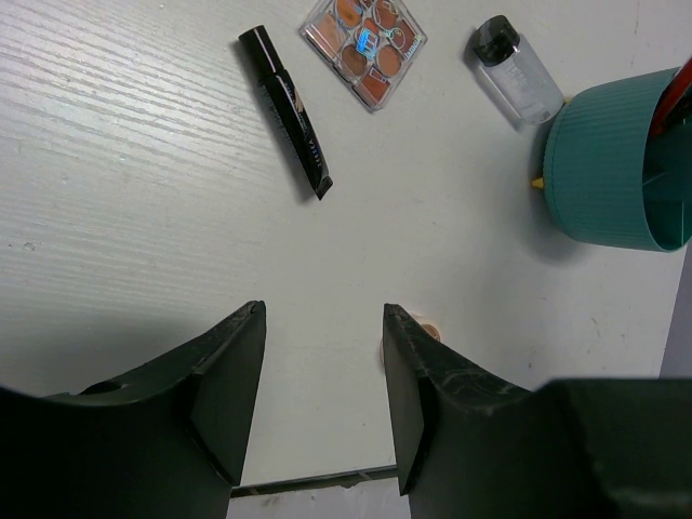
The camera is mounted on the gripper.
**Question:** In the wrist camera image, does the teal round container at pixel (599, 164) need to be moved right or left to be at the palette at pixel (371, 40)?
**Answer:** left

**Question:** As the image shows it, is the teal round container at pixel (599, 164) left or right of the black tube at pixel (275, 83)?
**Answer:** right

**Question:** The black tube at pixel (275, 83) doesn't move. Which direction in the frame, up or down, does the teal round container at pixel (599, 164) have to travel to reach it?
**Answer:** up

